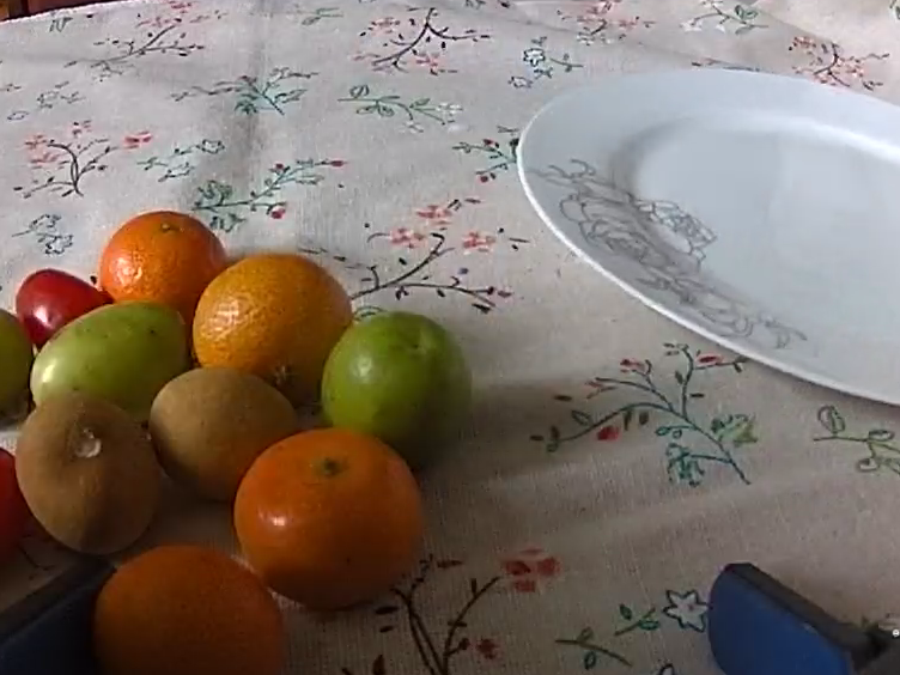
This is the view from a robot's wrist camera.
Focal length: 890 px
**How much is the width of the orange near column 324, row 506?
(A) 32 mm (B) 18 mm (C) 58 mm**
A

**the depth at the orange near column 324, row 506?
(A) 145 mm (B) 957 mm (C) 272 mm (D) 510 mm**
A

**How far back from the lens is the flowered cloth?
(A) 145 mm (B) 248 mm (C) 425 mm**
A

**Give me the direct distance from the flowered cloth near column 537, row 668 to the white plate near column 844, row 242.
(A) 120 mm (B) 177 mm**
B

